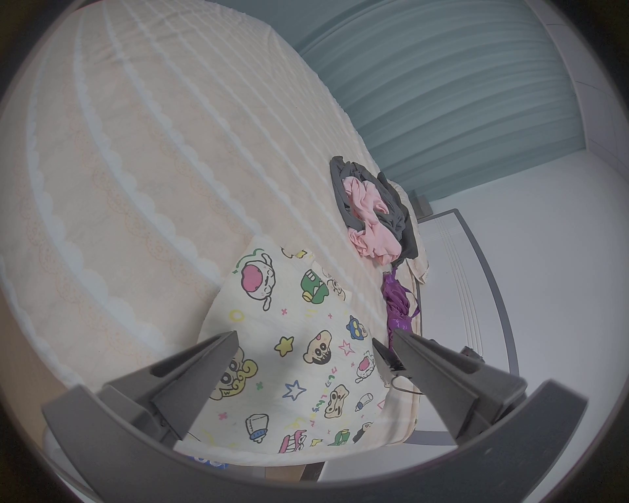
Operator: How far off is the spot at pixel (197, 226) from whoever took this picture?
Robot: 14.4cm
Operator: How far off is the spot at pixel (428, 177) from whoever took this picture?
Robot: 133.5cm
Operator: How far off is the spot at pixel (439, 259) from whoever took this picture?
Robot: 93.7cm
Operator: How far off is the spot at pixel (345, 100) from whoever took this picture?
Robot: 107.1cm
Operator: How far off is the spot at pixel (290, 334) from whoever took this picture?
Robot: 16.5cm
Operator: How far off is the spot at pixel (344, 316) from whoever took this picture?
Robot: 24.2cm
